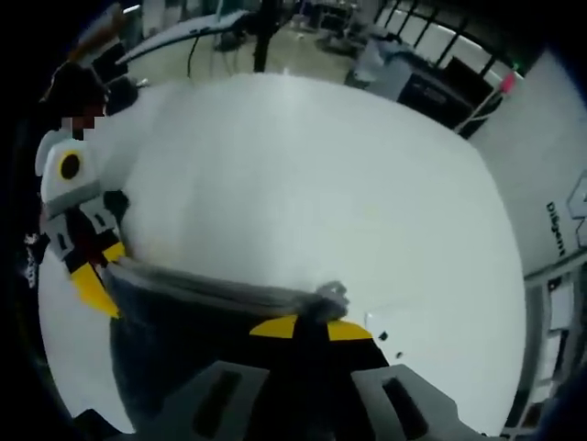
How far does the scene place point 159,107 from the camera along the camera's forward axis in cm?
22.7

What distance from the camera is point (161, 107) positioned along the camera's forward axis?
229mm

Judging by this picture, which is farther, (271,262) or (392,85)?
(392,85)

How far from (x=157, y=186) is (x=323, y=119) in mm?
259

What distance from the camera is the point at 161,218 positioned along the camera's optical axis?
168mm

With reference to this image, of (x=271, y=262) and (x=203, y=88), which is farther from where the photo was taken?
(x=203, y=88)

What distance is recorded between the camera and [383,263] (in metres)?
0.204

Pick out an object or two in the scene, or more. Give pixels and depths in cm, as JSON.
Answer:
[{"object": "grey towel", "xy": [183, 303], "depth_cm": 12.9}, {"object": "white table", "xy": [303, 184], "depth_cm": 21.9}]

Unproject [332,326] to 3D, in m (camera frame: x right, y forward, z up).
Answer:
(0.015, 0.100, -0.055)

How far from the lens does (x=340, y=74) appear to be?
1.980 m

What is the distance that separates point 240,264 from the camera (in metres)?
0.172

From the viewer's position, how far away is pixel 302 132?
9.99 inches

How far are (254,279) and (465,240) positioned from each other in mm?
338

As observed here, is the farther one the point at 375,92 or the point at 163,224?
the point at 375,92

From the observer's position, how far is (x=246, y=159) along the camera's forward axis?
0.711 feet

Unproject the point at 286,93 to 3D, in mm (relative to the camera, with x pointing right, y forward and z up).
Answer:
(-35, 292, 247)

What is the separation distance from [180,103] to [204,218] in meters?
0.251

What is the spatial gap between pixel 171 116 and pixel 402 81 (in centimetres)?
189.0
